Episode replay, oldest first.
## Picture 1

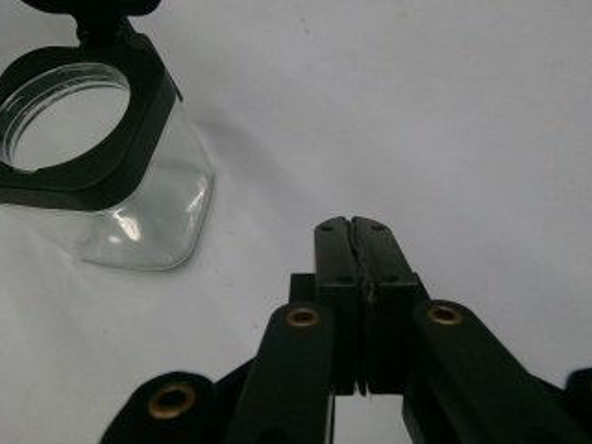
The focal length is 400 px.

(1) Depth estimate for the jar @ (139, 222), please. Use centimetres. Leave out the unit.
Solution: 21.7
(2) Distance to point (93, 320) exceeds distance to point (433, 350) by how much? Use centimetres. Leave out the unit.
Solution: 14.6
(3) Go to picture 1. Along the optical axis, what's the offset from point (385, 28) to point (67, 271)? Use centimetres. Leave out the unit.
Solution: -6.5
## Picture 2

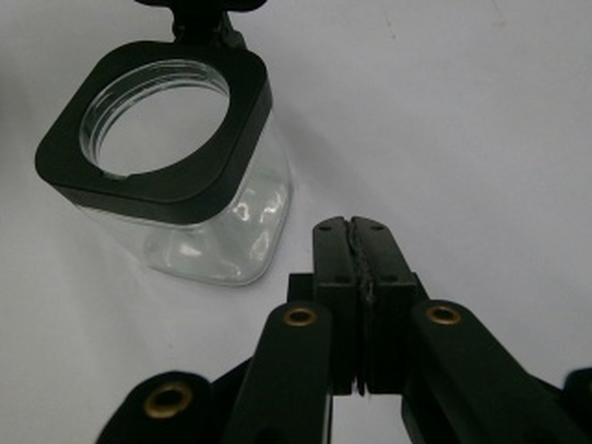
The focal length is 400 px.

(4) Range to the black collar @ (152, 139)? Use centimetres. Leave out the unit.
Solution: 17.8
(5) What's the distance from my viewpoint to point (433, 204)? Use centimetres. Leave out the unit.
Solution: 20.5
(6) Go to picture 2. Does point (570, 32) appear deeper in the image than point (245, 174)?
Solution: Yes
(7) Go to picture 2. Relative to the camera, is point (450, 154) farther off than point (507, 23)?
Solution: No
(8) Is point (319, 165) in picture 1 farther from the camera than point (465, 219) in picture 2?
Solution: Yes
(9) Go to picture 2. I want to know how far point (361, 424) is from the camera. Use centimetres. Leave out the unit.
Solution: 16.1
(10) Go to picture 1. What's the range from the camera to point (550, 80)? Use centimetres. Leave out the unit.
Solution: 24.9
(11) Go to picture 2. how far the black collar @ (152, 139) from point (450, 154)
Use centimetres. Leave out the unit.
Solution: 15.3
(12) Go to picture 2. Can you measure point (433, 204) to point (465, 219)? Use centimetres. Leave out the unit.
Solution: 1.7
